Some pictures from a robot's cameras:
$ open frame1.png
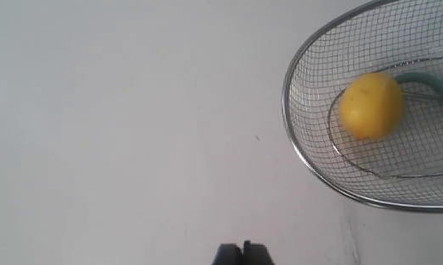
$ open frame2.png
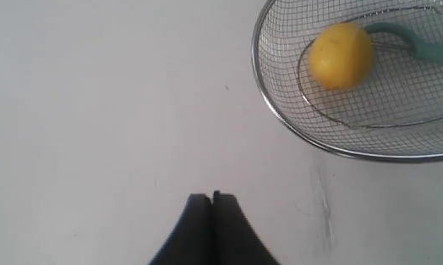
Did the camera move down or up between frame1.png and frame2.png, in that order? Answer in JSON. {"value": "down"}
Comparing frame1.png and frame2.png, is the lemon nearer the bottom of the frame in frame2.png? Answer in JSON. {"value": "no"}
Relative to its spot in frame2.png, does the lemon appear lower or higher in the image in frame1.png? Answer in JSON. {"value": "lower"}
